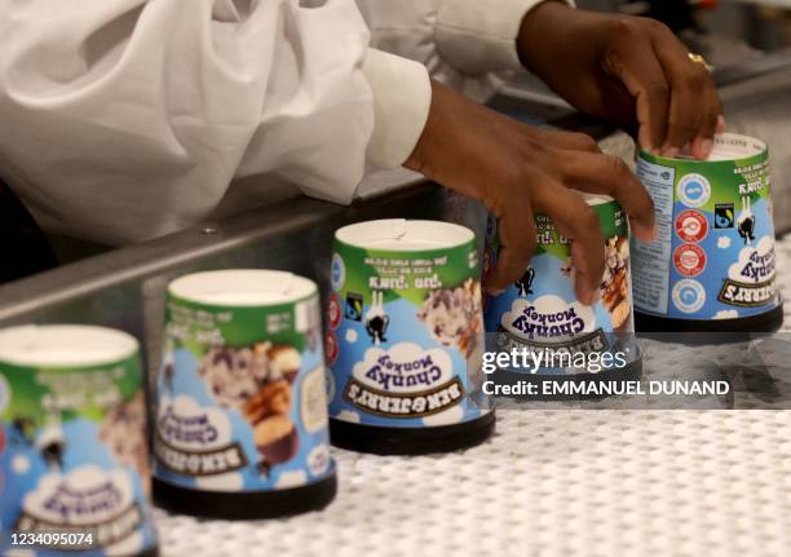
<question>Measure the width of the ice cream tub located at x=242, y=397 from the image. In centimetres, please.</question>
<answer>8.4 cm</answer>
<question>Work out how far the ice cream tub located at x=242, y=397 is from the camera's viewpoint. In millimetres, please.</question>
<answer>Approximately 1141 mm.</answer>
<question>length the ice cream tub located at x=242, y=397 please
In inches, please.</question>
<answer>Around 4.8 in, longest side.</answer>
